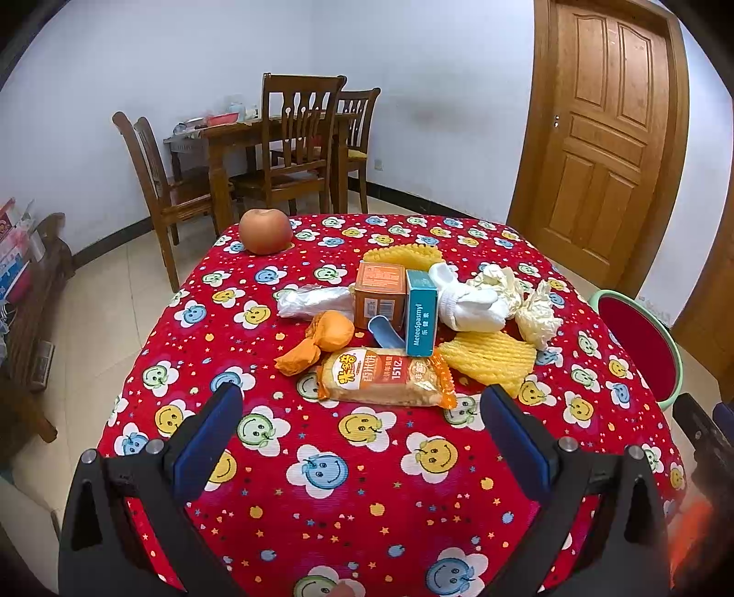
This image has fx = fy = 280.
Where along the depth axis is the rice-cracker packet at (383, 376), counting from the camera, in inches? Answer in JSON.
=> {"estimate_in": 7.5}
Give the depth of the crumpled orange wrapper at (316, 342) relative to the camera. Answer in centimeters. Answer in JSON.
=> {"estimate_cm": 21.3}
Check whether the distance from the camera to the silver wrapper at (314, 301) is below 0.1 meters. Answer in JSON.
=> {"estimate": false}
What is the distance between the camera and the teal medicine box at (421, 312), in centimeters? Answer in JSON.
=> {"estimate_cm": 18.7}
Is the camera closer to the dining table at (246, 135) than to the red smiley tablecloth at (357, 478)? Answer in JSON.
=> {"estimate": false}
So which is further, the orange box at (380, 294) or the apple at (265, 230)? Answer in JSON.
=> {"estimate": "apple"}
